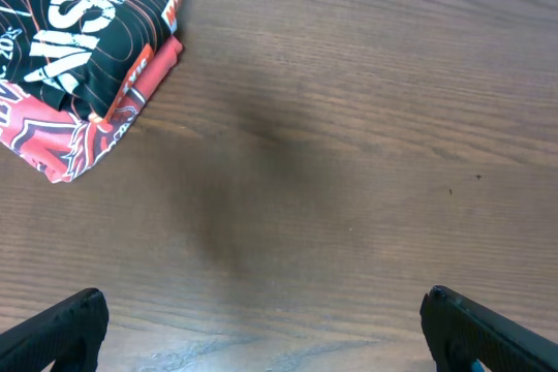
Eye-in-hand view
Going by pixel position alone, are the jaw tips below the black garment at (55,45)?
yes
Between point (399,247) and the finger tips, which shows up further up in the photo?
point (399,247)
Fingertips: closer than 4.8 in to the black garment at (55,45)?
no
